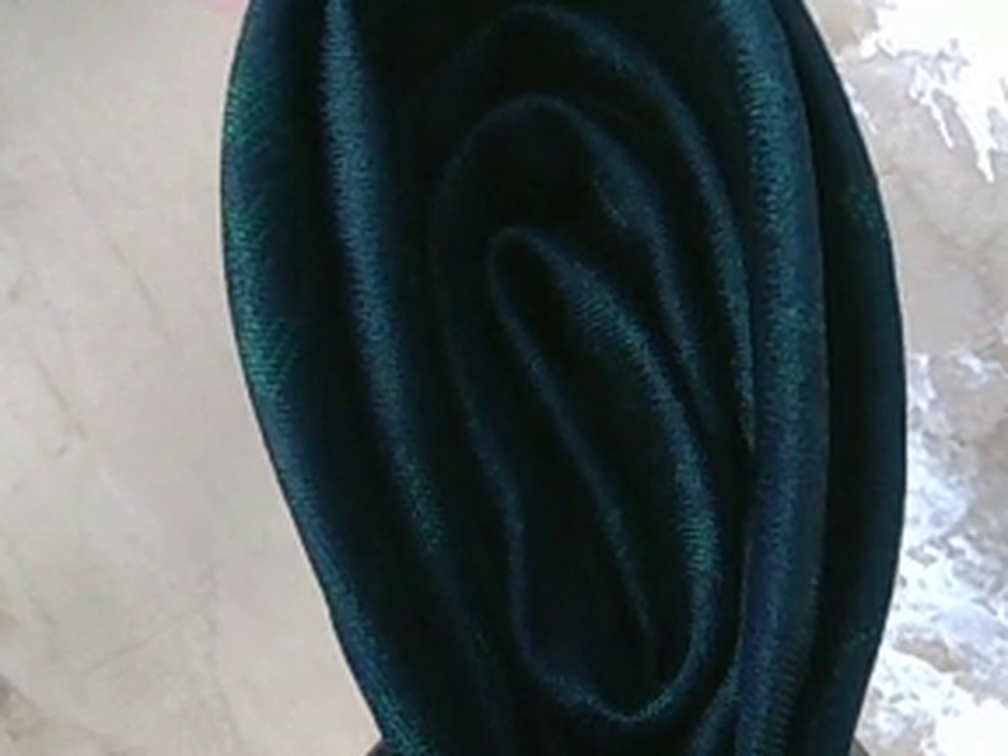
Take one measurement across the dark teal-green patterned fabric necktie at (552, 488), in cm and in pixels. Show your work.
Actual size ≈ 4.2 cm
Edges: (319, 576), (900, 359)
Apparent size = √((900 − 319)² + (576 − 359)²) = 620 px
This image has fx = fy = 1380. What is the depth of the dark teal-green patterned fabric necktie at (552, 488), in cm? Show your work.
Depth = focal length × actual size ÷ apparent size = 1380 × 4.2 ÷ 620 = 9.3 cm
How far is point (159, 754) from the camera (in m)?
0.378
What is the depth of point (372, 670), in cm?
9.3
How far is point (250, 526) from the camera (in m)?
0.357
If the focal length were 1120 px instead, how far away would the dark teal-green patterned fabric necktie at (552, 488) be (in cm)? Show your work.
Depth = focal length × actual size ÷ apparent size = 1120 × 4.2 ÷ 620 = 7.6 cm
